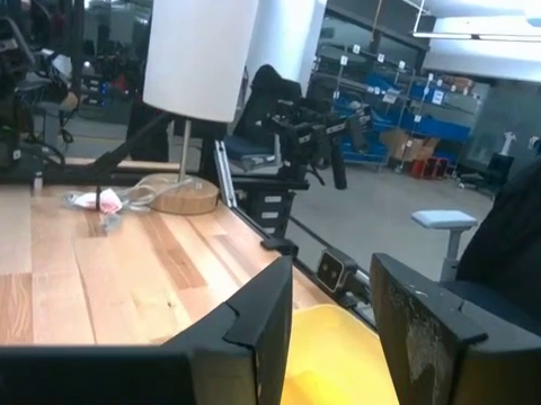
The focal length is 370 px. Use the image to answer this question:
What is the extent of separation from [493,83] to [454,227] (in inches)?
162.84

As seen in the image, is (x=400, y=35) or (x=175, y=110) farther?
(x=400, y=35)

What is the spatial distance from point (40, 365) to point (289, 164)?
908mm

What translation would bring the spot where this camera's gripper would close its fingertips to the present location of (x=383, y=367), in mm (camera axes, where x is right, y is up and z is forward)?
(74, -117, 185)

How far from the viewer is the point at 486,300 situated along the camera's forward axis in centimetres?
104.7

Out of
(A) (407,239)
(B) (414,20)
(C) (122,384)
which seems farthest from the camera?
(B) (414,20)

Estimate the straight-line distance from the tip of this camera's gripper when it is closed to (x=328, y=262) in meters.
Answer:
0.386

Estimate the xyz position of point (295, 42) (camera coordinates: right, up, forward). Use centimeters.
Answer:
(26.8, 165.6, 376.0)

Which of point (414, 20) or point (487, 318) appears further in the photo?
point (414, 20)

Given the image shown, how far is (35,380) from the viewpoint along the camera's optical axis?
0.120 feet

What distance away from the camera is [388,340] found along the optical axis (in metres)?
0.088

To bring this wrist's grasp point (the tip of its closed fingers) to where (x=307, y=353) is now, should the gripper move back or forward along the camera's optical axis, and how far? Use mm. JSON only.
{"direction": "forward", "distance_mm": 223}

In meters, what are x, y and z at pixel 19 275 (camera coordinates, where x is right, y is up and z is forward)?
(-0.268, -0.078, 0.413)

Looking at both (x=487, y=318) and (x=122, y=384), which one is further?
(x=487, y=318)

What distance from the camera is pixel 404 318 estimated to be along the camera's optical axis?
0.257 ft

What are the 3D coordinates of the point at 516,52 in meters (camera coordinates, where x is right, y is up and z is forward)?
(2.872, 1.759, 4.000)

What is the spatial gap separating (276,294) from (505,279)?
50.52 inches

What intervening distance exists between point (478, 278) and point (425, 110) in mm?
3925

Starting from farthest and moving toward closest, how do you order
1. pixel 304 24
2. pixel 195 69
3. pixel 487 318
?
pixel 304 24 > pixel 195 69 > pixel 487 318

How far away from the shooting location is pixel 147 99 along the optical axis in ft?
2.041

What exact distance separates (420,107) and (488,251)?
390.8cm

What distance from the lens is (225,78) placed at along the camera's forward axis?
0.604 m

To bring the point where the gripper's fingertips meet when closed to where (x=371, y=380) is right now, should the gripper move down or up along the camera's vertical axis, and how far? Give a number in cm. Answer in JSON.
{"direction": "down", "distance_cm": 13.4}

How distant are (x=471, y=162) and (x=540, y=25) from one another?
5.473 feet

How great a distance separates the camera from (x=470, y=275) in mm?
1199

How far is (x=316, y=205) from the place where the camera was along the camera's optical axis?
3215 mm

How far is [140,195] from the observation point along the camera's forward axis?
63.0 cm
